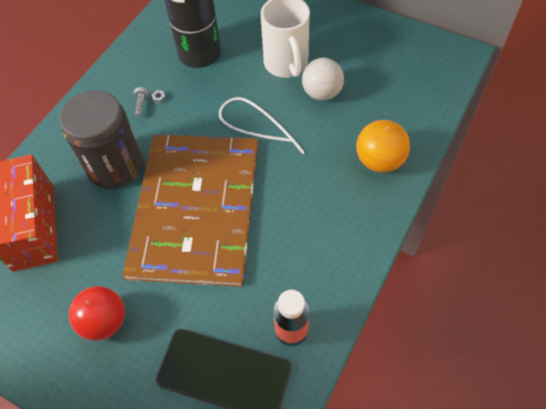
Given the jar seen at x=101, y=139 and the bolt seen at x=140, y=97, the farther one from the lens is the bolt.
Measured from the camera, the box seen at x=26, y=215 is 76.8 centimeters away.
The camera sees the spot at pixel x=115, y=104 at a depth of 79.2 centimeters.
The range offset of the spot at pixel x=119, y=92 beyond the spot at pixel x=251, y=390 is 26.0 centimeters.
From the camera, the spot at pixel x=531, y=79 is more distant than the bottle seen at x=291, y=318 by 143.0 centimeters.
